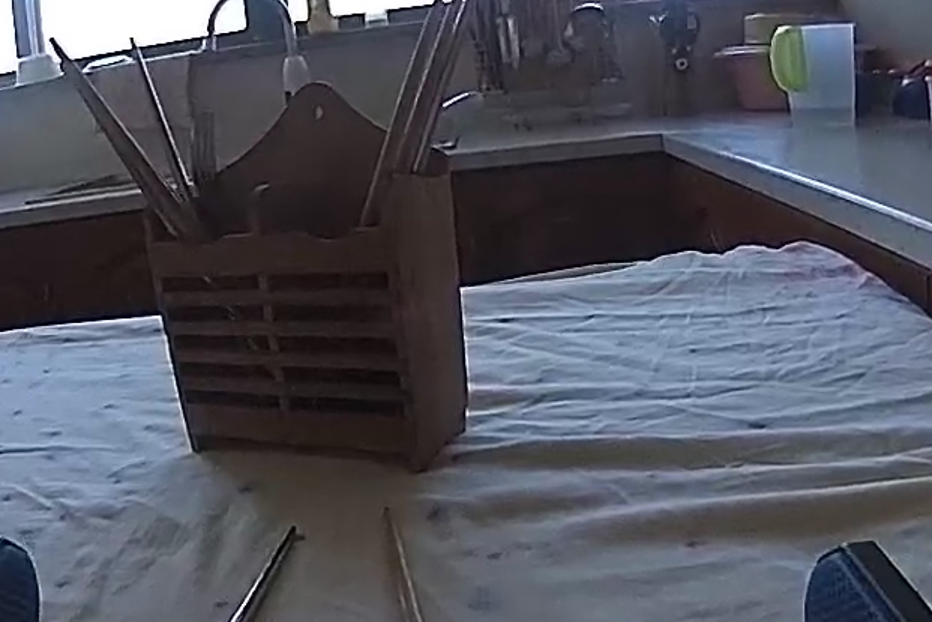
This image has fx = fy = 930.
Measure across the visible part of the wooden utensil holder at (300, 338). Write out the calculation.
Actual span ≈ 15.7 cm
Edges: (173, 367), (460, 307)
Apparent span = √((460 − 173)² + (367 − 307)²) = 293 px
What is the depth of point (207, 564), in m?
0.36
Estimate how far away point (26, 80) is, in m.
2.13
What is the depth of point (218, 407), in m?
0.48
